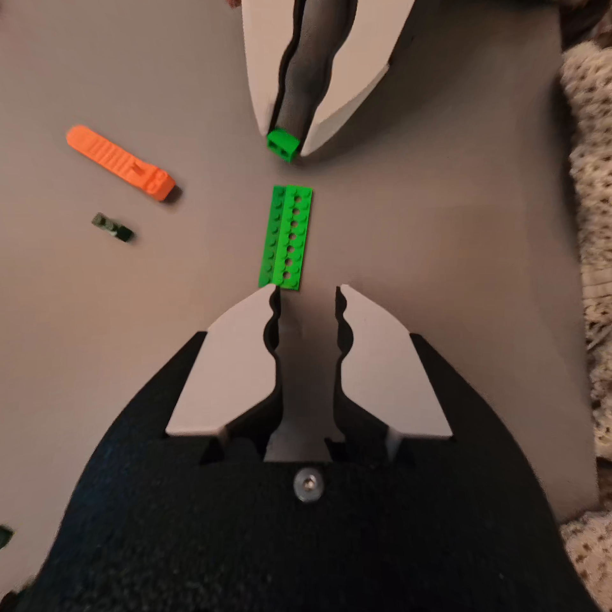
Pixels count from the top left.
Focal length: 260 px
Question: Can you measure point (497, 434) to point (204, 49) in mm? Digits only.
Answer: 257

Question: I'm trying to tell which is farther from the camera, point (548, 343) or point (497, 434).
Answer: point (548, 343)

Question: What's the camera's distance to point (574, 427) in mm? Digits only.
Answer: 149

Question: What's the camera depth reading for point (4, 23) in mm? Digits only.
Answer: 168

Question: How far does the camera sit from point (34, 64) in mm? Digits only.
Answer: 166

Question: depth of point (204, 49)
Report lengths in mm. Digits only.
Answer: 171

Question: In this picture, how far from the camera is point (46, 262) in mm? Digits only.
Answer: 152

